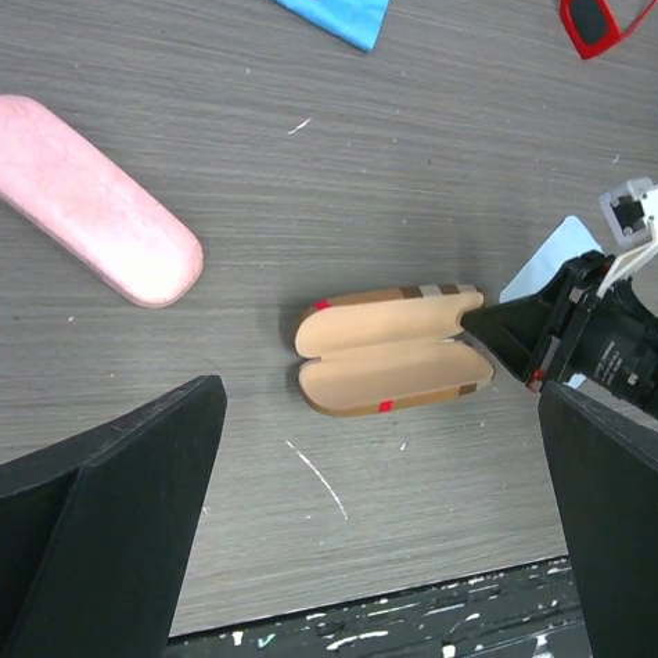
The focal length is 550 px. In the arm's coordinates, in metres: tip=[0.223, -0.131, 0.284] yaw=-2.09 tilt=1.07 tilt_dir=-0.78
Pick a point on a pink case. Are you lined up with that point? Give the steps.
Pink case: at (10, 141)
Where the gripper would land, going straight down: (226, 393)
Error right in the picture ≈ -0.138 m
Error up in the picture ≈ 0.146 m
Picture right, in the arm's axes = (cos(yaw), sin(yaw)) = (cos(-2.09), sin(-2.09)) = (-0.496, -0.868)
Picture up, in the arm's axes = (-sin(yaw), cos(yaw)) = (0.868, -0.496)
Move = error right * picture right + error up * picture up = -0.138 * (-0.496, -0.868) + 0.146 * (0.868, -0.496) = (0.195, 0.047) m
Goal = tip + move = (0.223, -0.131) + (0.195, 0.047) = (0.418, -0.084) m
Distance to move = sqrt(0.195^2 + 0.047^2) = 0.201 m
Lined up (within 0.02 m)? 0.201 >= 0.02, so no
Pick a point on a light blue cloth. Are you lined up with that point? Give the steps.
Light blue cloth: at (571, 238)
Where the gripper would land, going straight down: (226, 393)
Error right in the picture ≈ 0.324 m
Error up in the picture ≈ 0.155 m
Picture right, in the arm's axes = (cos(yaw), sin(yaw)) = (cos(-2.09), sin(-2.09)) = (-0.496, -0.868)
Picture up, in the arm's axes = (-sin(yaw), cos(yaw)) = (0.868, -0.496)
Move = error right * picture right + error up * picture up = 0.324 * (-0.496, -0.868) + 0.155 * (0.868, -0.496) = (-0.026, -0.358) m
Goal = tip + move = (0.223, -0.131) + (-0.026, -0.358) = (0.197, -0.489) m
Distance to move = sqrt((-0.026)^2 + (-0.358)^2) = 0.359 m
Lined up (within 0.02 m)? 0.359 >= 0.02, so no
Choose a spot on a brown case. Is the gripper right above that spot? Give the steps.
Brown case: at (385, 353)
Where the gripper would land, going straight down: (226, 393)
Error right in the picture ≈ 0.120 m
Error up in the picture ≈ 0.032 m
Picture right, in the arm's axes = (cos(yaw), sin(yaw)) = (cos(-2.09), sin(-2.09)) = (-0.496, -0.868)
Picture up, in the arm's axes = (-sin(yaw), cos(yaw)) = (0.868, -0.496)
Move = error right * picture right + error up * picture up = 0.120 * (-0.496, -0.868) + 0.032 * (0.868, -0.496) = (-0.032, -0.120) m
Goal = tip + move = (0.223, -0.131) + (-0.032, -0.120) = (0.191, -0.251) m
Distance to move = sqrt((-0.032)^2 + (-0.120)^2) = 0.124 m
Lined up (within 0.02 m)? 0.124 >= 0.02, so no
